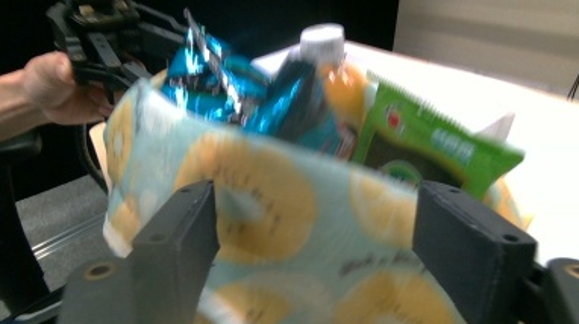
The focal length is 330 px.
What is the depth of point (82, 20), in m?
0.238
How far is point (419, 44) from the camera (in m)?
1.668
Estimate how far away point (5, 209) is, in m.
0.460
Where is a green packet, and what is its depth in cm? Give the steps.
Location: (417, 146)
Edge pixels: (412, 183), (445, 115)
Size in pixels = sqrt((445 - 412)**2 + (183 - 115)**2) = 76 px
Real size ~ 4.8 cm
Distance from the camera = focal length * real size / size in pixels = 330 * 4.8 / 76 = 20.8 cm
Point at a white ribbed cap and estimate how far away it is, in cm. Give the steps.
Location: (323, 35)
Edge pixels: (300, 43), (343, 43)
Size in pixels = 343 - 300 = 43 px
Real size ~ 2.9 cm
Distance from the camera = focal length * real size / size in pixels = 330 * 2.9 / 43 = 22.3 cm
